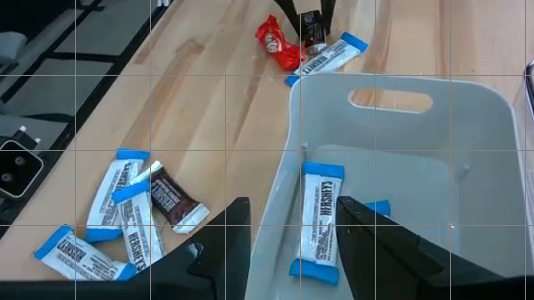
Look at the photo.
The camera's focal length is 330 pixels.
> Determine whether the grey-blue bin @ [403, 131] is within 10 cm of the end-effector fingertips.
no
